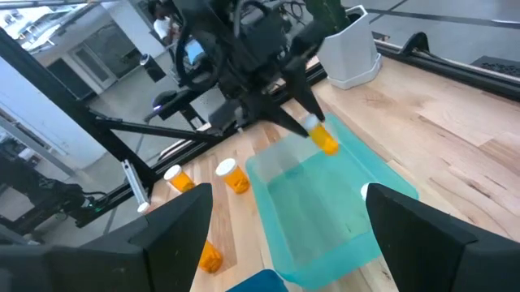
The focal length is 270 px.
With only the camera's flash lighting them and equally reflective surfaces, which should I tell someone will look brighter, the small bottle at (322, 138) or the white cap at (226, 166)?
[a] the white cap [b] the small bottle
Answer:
b
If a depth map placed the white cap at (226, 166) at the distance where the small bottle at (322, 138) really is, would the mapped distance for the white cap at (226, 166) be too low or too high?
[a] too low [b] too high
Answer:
a
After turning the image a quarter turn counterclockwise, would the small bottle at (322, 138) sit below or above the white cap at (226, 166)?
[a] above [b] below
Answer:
a
